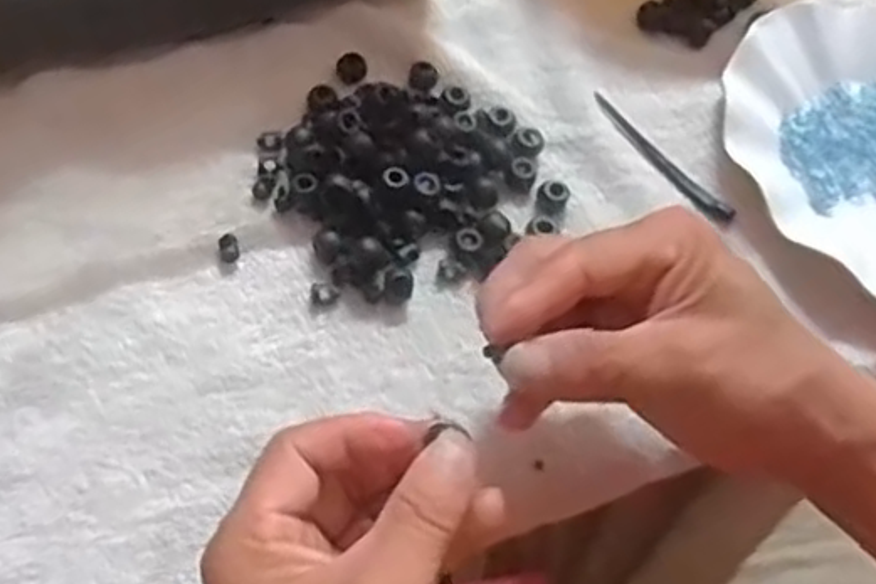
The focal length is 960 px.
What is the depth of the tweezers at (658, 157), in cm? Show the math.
Edges: (594, 98), (734, 220)
Real size across the view ≈ 9.3 cm
Size in pixels = √((734 − 594)² + (220 − 98)²) = 186 px
Depth = focal length × real size ÷ size in pixels = 960 × 9.3 ÷ 186 = 48.0 cm
